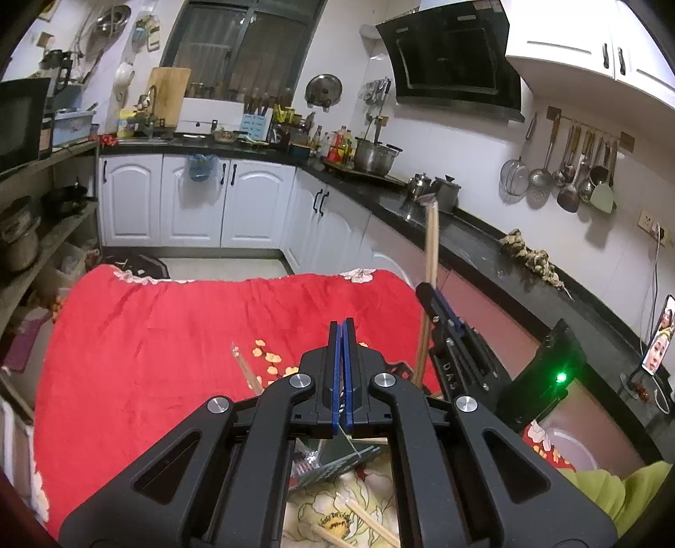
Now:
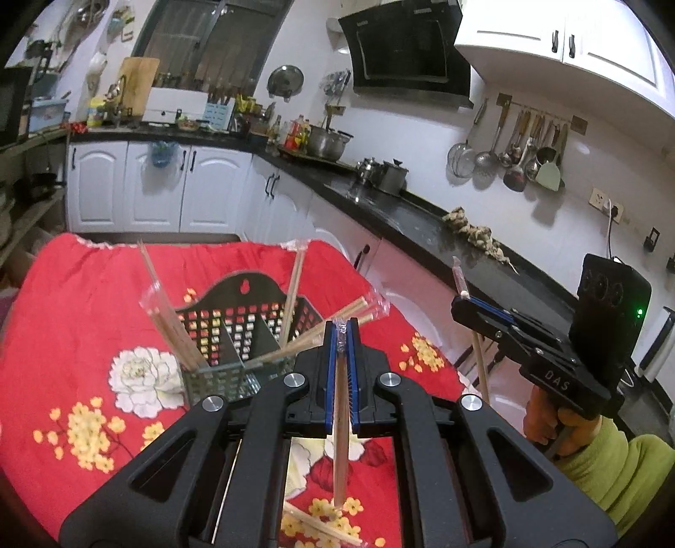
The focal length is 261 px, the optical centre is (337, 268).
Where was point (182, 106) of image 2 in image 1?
[217, 117]
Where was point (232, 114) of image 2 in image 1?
[270, 125]
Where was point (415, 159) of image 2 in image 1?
[467, 175]
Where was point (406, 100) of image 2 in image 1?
[453, 111]
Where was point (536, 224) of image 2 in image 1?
[589, 246]
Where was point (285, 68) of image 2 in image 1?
[322, 77]
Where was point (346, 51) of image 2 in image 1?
[383, 58]
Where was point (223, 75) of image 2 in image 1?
[259, 85]
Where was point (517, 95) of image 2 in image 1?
[567, 109]
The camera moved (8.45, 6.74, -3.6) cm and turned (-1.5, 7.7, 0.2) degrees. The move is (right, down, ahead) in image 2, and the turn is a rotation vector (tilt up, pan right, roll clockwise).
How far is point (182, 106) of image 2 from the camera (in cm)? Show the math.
Match in image 1: (217, 117)
Lens distortion: too large to triangulate
Estimated depth ~ 141.9 cm
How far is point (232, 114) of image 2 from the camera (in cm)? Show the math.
Match in image 1: (270, 125)
Lens distortion: too large to triangulate
Estimated depth ~ 167.0 cm
